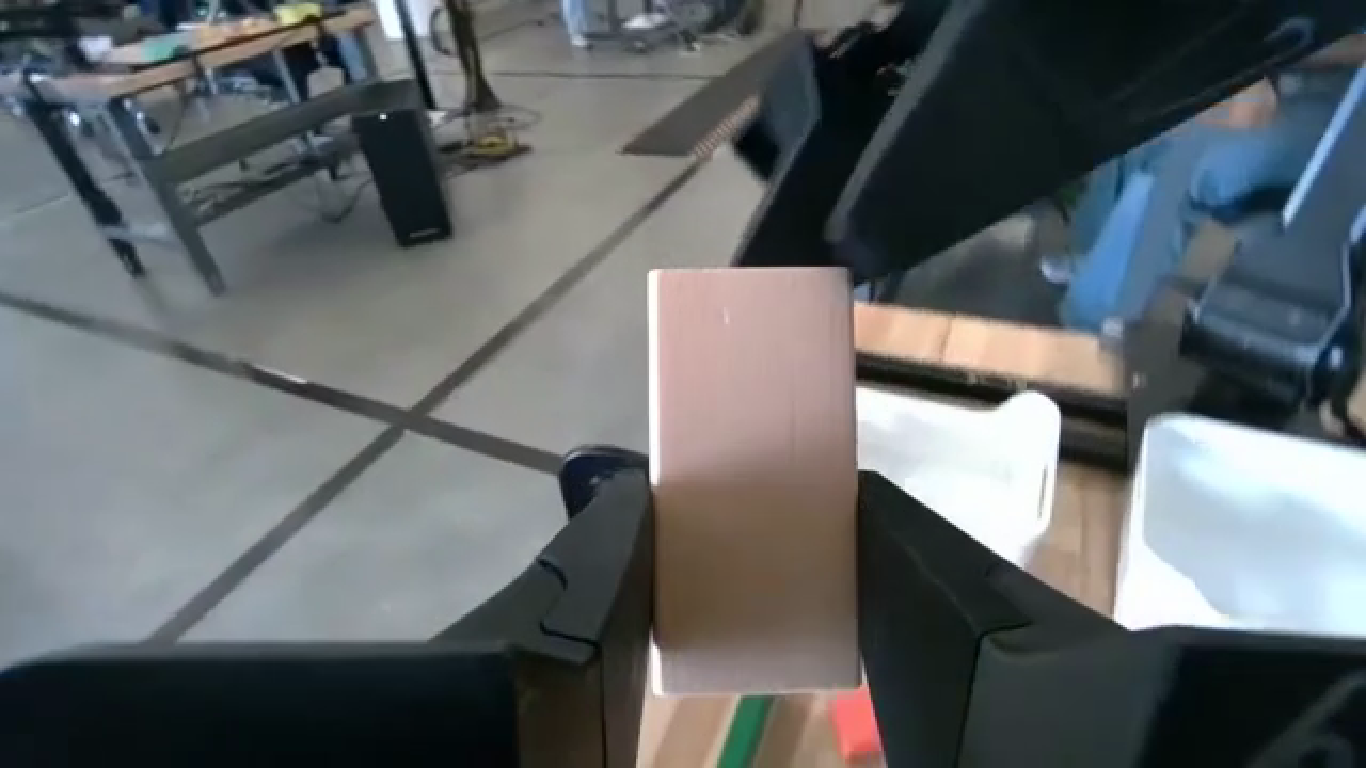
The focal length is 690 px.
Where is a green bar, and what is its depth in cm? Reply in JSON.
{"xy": [752, 713], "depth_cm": 37.8}
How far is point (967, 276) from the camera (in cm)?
219.9
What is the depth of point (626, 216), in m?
3.287
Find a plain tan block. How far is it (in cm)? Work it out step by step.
Pixel: (752, 327)
Edges: (751, 269), (758, 691)
Size in pixels = sqrt((758 - 751)^2 + (691 - 269)^2) = 422 px
Real size ≈ 6.2 cm
Distance = focal length * real size / size in pixels = 690 * 6.2 / 422 = 10.1 cm
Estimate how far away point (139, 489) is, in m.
2.023
